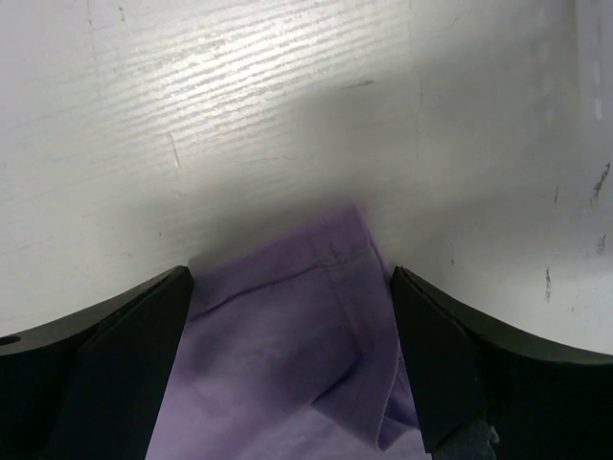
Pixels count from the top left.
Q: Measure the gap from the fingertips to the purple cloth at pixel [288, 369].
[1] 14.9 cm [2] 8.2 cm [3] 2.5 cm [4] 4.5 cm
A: 4
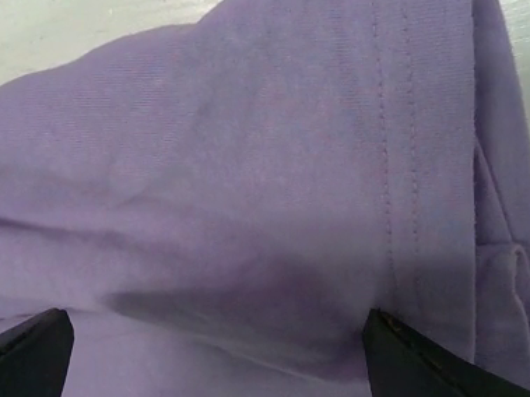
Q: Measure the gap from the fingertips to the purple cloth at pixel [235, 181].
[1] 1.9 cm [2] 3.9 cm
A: 2
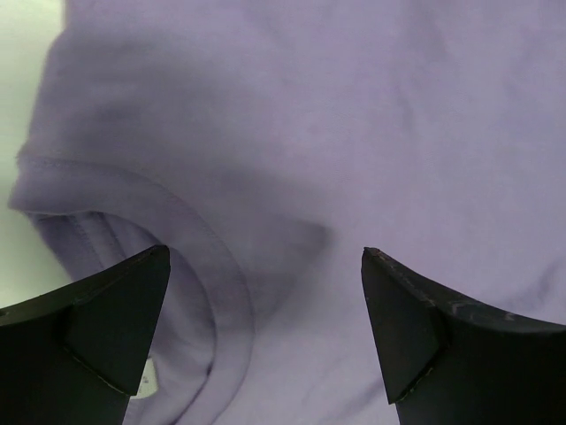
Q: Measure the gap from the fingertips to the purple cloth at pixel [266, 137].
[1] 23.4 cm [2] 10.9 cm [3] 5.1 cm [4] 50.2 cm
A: 3
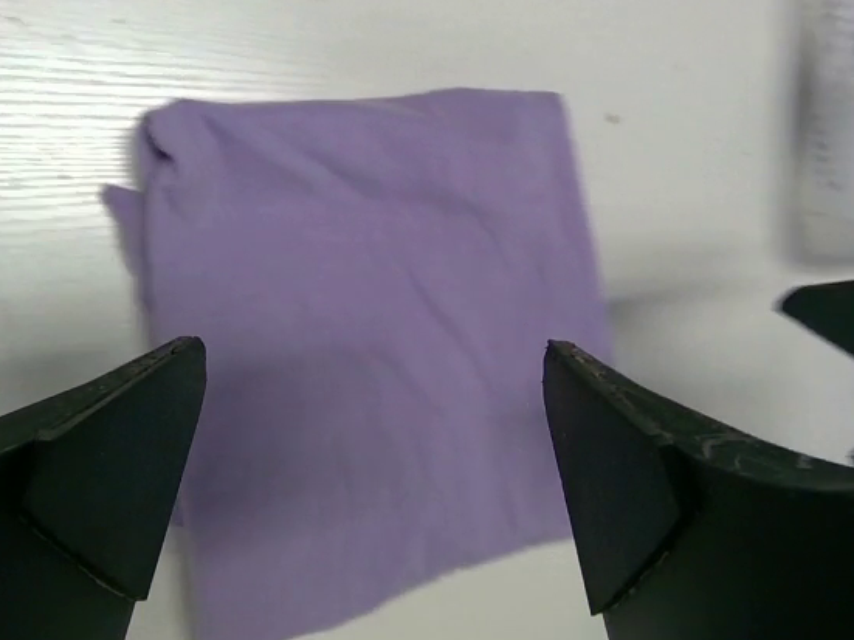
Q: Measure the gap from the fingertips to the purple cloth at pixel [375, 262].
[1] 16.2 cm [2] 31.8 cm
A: 1
